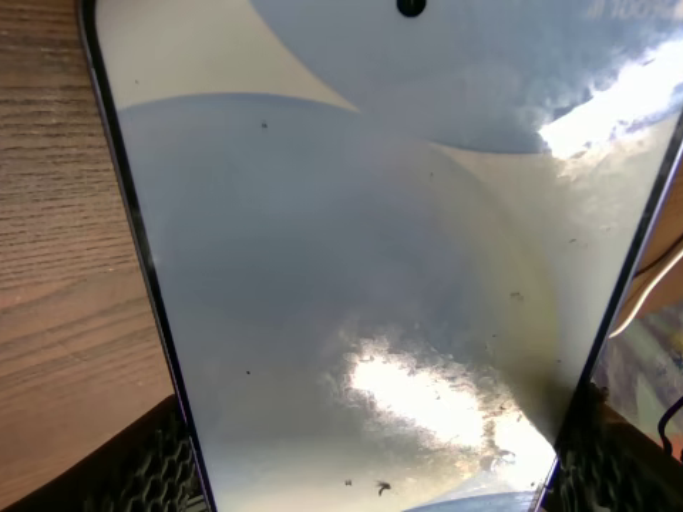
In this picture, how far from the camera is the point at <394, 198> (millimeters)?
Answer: 68
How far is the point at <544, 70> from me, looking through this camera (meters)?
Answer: 0.06
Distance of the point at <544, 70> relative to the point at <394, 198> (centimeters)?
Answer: 3
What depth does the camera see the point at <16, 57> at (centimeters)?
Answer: 13
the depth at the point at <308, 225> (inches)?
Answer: 3
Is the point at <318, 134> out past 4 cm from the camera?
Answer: Yes
